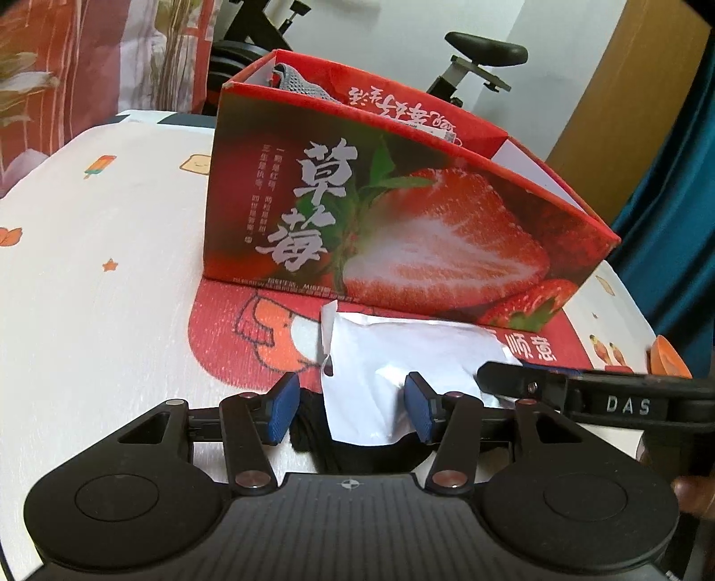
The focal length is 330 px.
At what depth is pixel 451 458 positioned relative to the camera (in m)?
0.067

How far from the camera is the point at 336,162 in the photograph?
0.158 meters

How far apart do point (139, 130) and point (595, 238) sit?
0.511m

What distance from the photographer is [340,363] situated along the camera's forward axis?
0.578ft

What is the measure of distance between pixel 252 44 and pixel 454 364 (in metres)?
0.927

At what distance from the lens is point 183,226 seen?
0.234m

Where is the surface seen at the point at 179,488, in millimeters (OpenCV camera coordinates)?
(-34, 37, 52)

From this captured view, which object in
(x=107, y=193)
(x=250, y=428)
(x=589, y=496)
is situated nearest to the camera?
(x=589, y=496)

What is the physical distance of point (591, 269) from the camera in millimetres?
232

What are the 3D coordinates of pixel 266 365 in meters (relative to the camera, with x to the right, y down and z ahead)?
(-0.048, 0.036, 0.183)

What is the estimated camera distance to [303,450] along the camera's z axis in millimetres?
150

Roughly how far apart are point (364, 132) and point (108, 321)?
17.7cm

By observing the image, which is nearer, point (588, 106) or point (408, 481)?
point (408, 481)

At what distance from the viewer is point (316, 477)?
61 mm

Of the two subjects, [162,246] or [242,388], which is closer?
[242,388]

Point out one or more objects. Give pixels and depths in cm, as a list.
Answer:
- strawberry box (402, 223): 18.9 cm
- exercise bike (487, 49): 65.5 cm
- white patterned tablecloth (111, 268): 18.4 cm
- white soft pouch (402, 349): 19.8 cm

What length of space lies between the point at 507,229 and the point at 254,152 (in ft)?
0.522

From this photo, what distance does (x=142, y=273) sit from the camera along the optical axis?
0.192 m
